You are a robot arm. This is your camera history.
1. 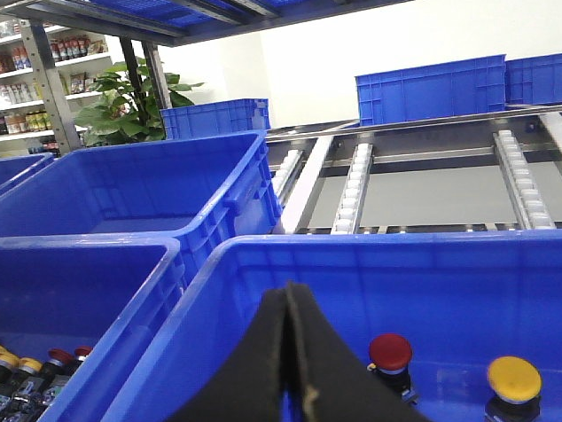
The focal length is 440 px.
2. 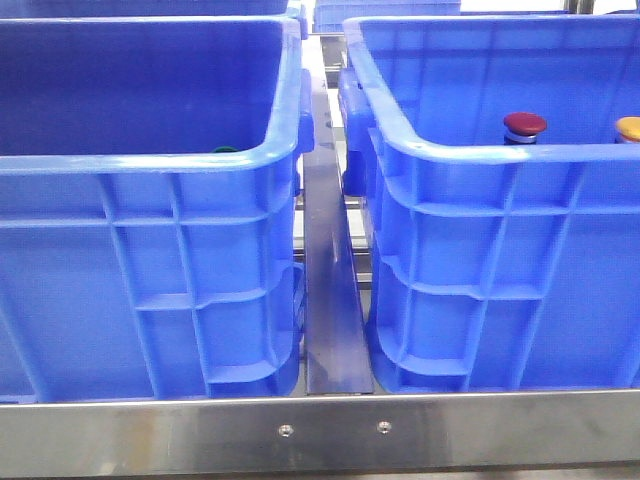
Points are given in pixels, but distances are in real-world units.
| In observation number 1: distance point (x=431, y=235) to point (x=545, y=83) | 1457 mm |
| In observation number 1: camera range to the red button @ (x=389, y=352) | 403 mm |
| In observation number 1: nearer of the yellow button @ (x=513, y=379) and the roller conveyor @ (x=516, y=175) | the yellow button |
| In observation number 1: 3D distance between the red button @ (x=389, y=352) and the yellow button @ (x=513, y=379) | 99 mm |
